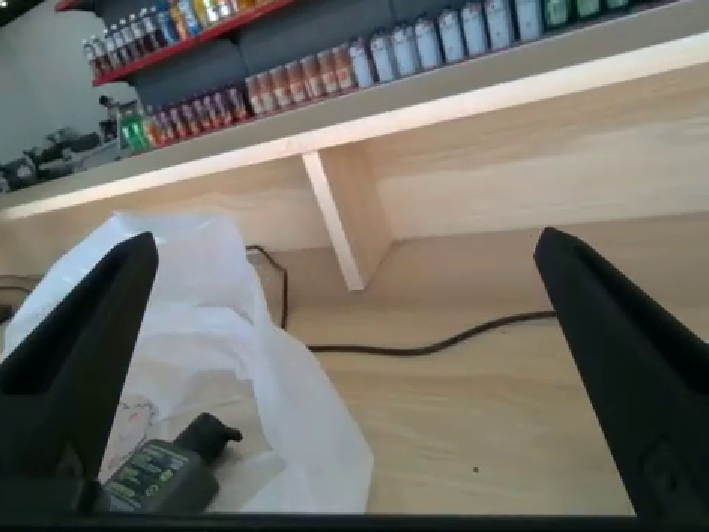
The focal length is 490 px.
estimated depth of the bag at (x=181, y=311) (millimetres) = 416
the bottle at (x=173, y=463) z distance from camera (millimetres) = 323
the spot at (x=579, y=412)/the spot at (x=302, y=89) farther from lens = spot at (x=302, y=89)
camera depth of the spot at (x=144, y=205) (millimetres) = 729
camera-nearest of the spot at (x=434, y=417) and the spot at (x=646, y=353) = spot at (x=646, y=353)
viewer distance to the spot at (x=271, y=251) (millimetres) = 690
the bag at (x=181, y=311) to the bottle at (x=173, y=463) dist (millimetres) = 136
